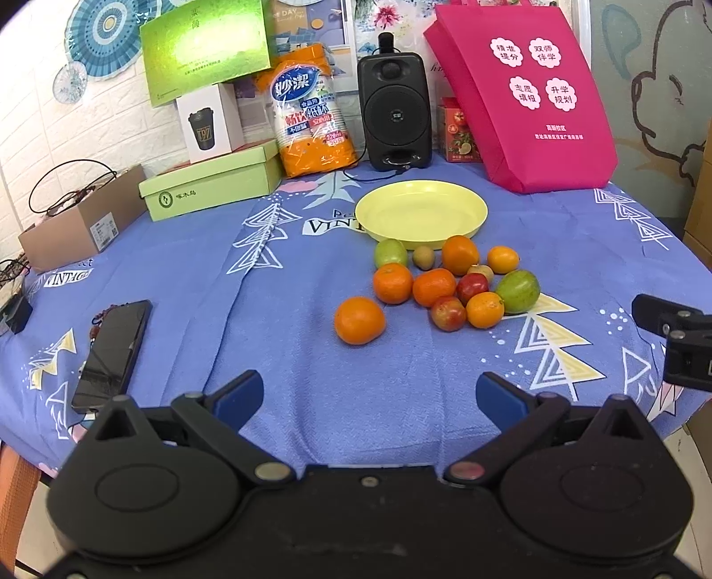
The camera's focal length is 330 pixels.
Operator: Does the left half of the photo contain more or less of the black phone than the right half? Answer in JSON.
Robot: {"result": "more"}
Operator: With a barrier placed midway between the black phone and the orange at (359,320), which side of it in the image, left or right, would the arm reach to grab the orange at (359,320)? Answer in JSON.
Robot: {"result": "right"}
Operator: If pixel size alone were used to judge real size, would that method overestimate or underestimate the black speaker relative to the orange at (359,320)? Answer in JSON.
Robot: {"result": "underestimate"}
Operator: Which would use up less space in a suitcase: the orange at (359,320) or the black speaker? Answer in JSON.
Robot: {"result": "the orange"}
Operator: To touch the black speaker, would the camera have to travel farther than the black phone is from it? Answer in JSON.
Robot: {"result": "yes"}
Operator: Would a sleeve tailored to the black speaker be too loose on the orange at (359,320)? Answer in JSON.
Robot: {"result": "yes"}
